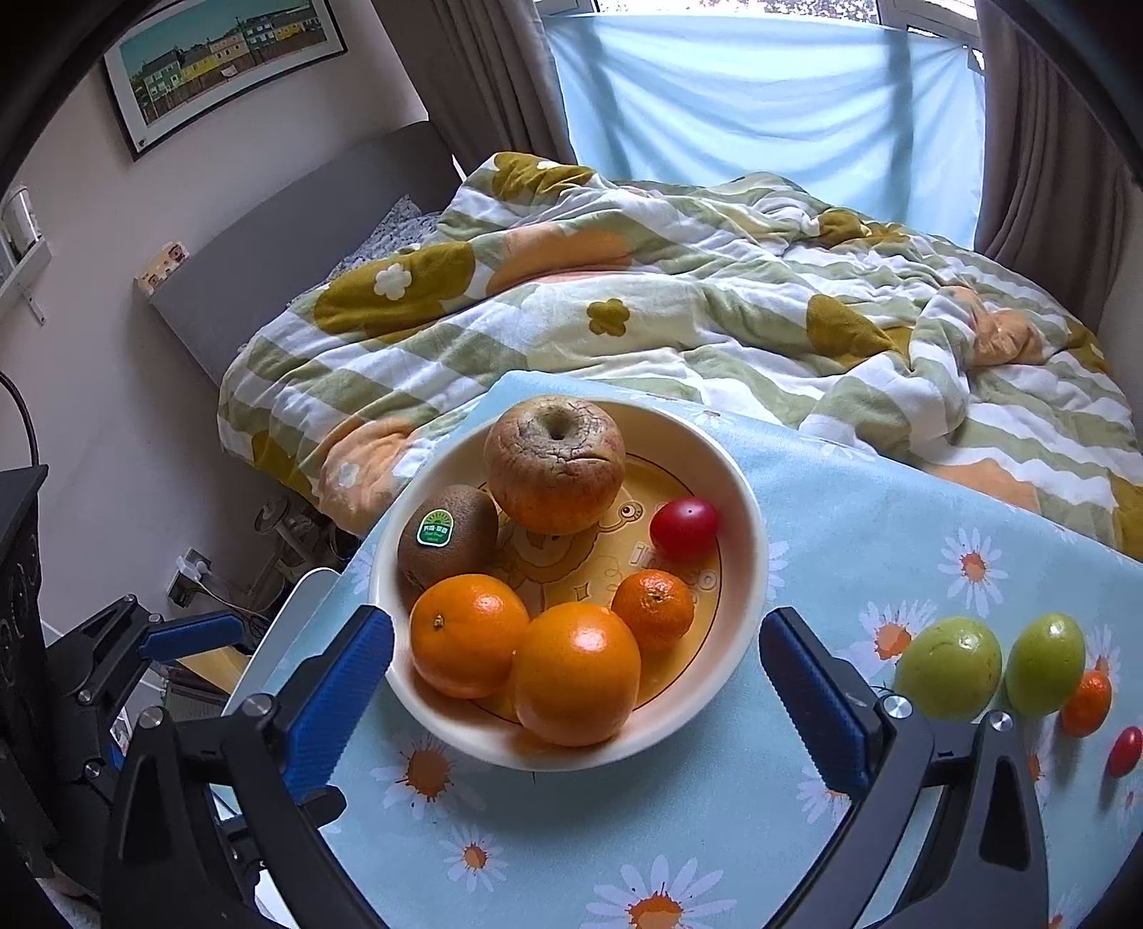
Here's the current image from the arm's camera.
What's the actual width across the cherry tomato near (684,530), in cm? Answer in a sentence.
The estimated width of the cherry tomato near (684,530) is 3.3 cm.
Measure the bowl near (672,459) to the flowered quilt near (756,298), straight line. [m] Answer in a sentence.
The actual distance between the bowl near (672,459) and the flowered quilt near (756,298) is close to 0.473 m.
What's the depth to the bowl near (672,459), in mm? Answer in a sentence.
The depth of the bowl near (672,459) is 238 mm.
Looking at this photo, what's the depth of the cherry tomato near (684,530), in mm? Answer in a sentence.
The z-distance from the camera to the cherry tomato near (684,530) is 199 mm.
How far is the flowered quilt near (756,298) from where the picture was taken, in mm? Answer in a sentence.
The distance from the camera to the flowered quilt near (756,298) is 565 mm.
